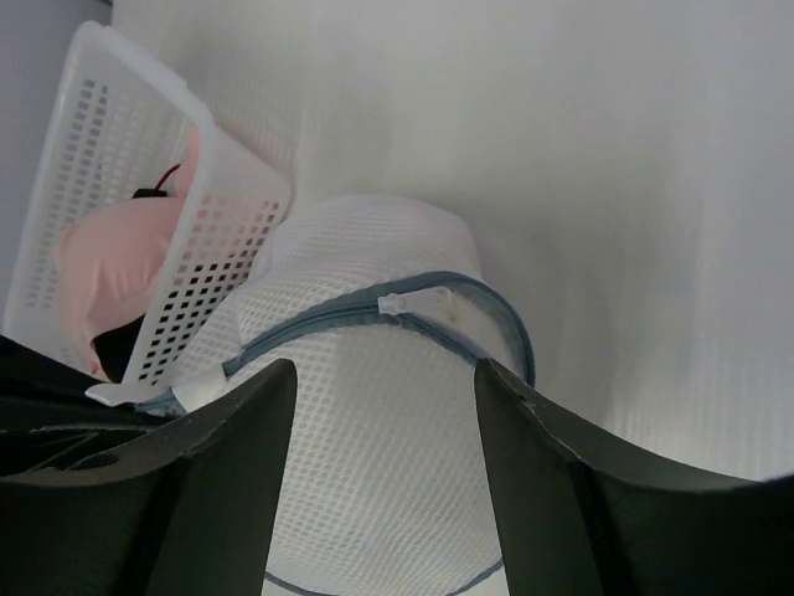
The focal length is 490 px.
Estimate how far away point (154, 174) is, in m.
0.50
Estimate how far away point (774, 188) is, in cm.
21.0
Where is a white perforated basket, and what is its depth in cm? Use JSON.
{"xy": [125, 114], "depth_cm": 46.4}
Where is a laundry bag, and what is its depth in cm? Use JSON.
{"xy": [367, 292], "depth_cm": 18.9}
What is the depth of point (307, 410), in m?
0.19
